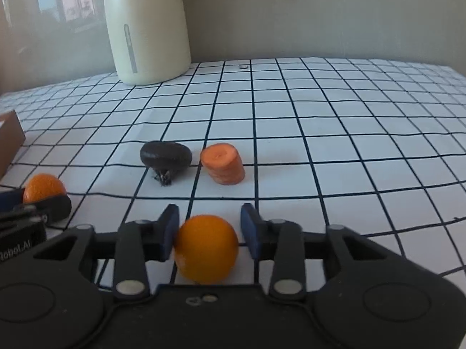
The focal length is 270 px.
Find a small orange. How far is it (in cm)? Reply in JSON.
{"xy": [44, 185], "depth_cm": 17.2}
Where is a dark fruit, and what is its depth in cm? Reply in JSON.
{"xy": [167, 159], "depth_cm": 20.0}
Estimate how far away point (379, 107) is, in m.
0.277
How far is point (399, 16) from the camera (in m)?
0.385
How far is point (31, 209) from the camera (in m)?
0.131
